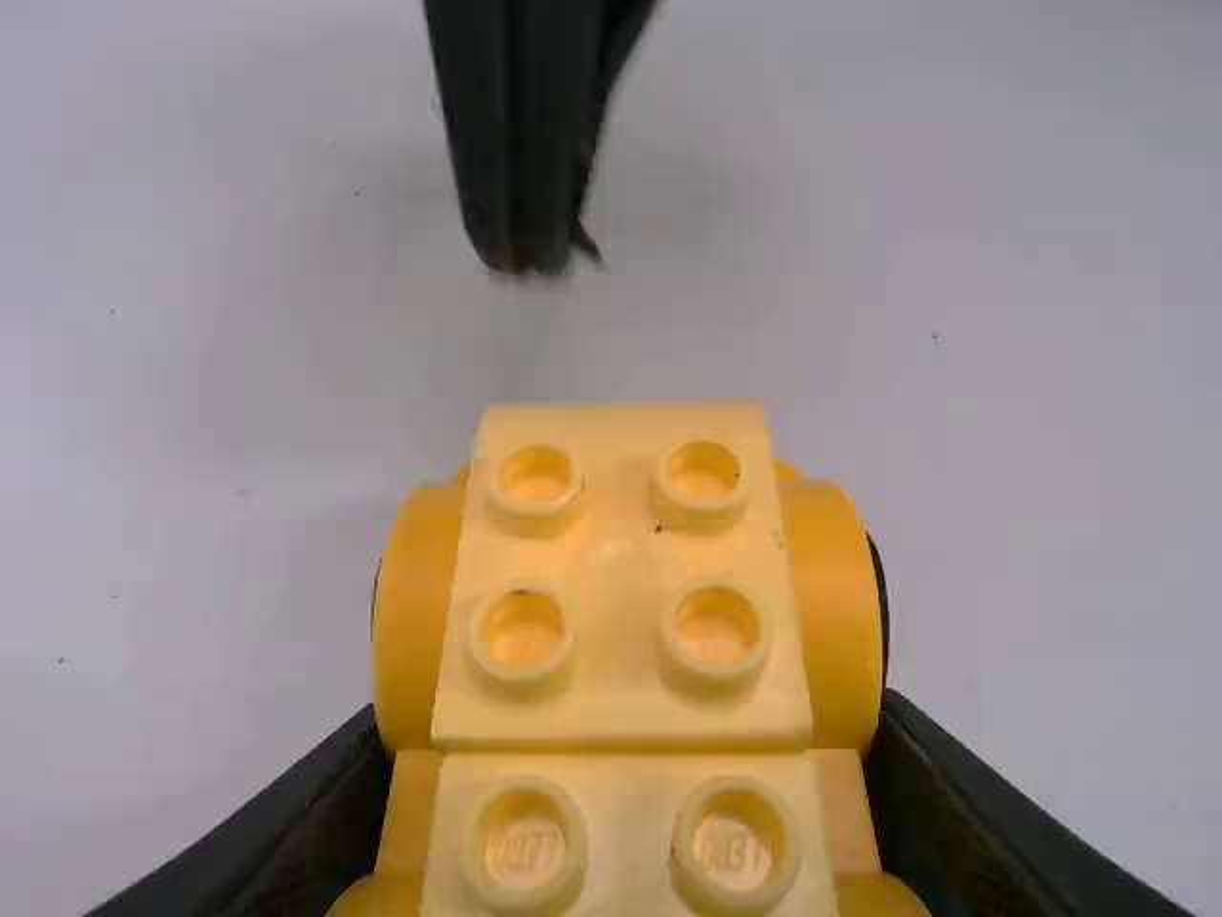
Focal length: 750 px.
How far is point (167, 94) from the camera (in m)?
0.217
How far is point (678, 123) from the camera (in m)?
0.204
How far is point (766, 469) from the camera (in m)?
0.083
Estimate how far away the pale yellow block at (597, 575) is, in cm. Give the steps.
True size ≈ 3.4 cm
Opposite edges: (455, 575), (789, 575)
Size in the image = 789 - 455 = 334 px
Depth = focal length * true size / size in the image = 750 * 3.4 / 334 = 7.6 cm
